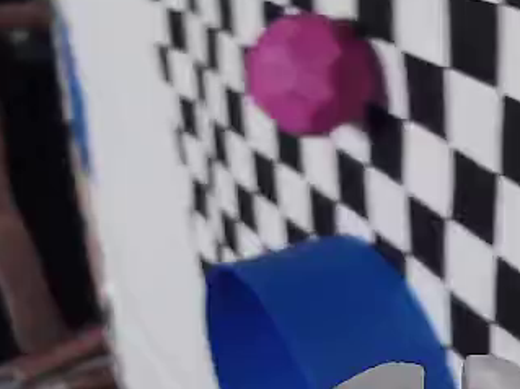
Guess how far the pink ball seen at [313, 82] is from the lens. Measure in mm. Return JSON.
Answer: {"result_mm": 222}
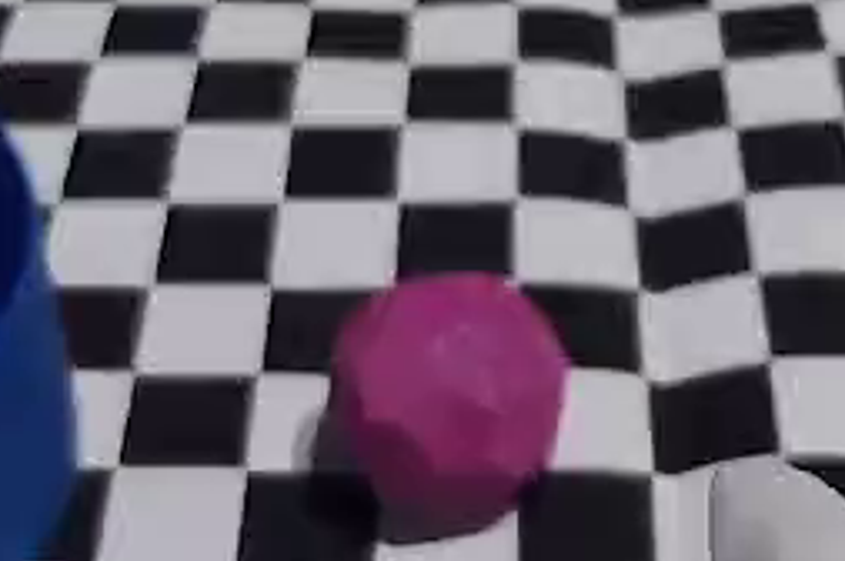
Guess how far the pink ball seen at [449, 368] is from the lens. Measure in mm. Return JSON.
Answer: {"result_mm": 243}
